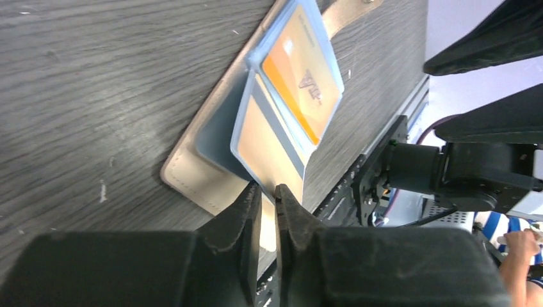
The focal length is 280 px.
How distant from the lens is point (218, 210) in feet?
0.505

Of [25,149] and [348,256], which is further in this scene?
[25,149]

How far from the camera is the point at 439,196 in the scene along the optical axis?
0.316m

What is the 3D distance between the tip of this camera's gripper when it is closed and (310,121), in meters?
0.075

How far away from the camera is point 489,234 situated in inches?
49.79

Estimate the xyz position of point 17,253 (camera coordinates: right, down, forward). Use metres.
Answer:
(-0.082, 0.032, 0.088)

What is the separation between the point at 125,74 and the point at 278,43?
8.8cm

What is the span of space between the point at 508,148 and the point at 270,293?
0.282m

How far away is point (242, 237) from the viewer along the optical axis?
0.077 m

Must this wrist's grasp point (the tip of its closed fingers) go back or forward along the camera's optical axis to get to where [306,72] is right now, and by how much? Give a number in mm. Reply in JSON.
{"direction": "forward", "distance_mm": 37}

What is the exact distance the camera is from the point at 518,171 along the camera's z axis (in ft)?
0.890

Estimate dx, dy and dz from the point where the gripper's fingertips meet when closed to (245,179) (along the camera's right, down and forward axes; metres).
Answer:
(-0.013, -0.004, 0.014)

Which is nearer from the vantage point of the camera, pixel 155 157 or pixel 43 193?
pixel 43 193

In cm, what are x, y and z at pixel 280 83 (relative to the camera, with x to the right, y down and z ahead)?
(0.6, -4.3, 16.7)

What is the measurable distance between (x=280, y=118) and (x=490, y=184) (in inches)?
9.81

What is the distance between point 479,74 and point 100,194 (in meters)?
0.649

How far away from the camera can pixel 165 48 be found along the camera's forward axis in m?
0.118

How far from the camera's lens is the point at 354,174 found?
0.310 metres

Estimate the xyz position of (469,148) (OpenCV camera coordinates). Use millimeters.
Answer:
(218, -7, 301)

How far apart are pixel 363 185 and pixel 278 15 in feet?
0.718

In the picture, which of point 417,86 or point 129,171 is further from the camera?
point 417,86

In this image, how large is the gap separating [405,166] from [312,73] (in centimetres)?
21.8

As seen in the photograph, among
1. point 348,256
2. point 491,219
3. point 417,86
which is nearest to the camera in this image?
point 348,256

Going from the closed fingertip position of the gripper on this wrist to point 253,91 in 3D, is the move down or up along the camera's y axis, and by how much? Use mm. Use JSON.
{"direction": "up", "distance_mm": 51}

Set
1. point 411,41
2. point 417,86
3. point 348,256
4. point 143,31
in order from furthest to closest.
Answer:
point 417,86
point 411,41
point 143,31
point 348,256

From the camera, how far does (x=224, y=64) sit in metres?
0.144

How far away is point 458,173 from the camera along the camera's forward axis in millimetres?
298
